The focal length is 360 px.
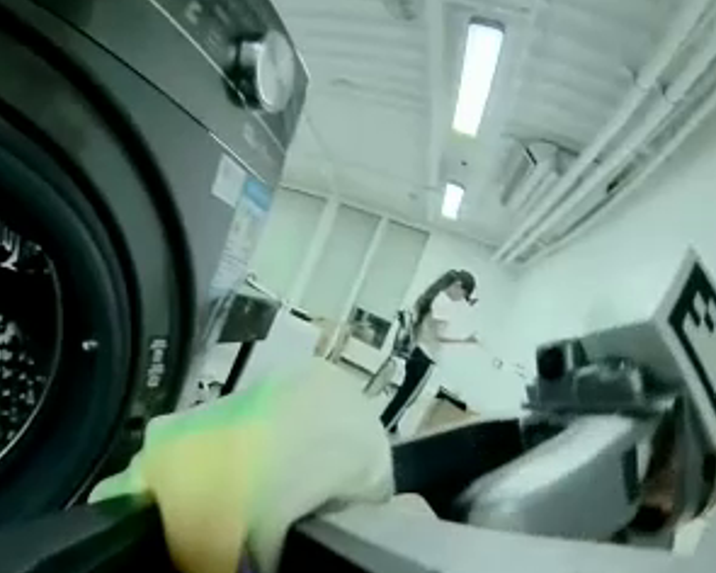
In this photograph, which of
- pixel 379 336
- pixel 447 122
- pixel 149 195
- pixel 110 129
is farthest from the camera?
pixel 379 336

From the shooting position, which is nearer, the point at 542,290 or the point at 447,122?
the point at 447,122

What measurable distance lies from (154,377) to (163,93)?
22.2cm

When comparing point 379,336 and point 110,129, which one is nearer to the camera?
point 110,129

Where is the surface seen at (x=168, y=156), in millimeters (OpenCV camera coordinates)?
(-113, -85, 202)

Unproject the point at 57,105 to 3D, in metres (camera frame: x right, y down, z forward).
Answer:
(-0.137, -0.094, 0.126)

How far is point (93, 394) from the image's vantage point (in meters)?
0.216

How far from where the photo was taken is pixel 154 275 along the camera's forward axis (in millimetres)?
228

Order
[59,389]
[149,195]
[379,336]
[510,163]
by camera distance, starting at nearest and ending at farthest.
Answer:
[149,195], [59,389], [510,163], [379,336]

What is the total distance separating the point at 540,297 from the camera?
13.518 feet

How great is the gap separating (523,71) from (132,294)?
2.781 meters

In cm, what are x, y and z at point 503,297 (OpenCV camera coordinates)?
(194.0, 13.3, 510.3)

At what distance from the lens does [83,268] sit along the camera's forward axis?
6.98 inches

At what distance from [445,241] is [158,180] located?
5.397 m

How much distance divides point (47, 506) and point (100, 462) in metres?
0.062

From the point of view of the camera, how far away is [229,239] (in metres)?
0.294

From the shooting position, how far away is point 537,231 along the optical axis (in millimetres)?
4031

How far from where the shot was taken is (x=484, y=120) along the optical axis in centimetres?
298.2

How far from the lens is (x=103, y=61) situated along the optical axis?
138 mm

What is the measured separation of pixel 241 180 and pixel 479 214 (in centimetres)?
492.0

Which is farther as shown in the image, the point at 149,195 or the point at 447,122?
the point at 447,122

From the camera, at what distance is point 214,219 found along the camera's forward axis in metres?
0.267

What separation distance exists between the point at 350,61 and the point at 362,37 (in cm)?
34.2
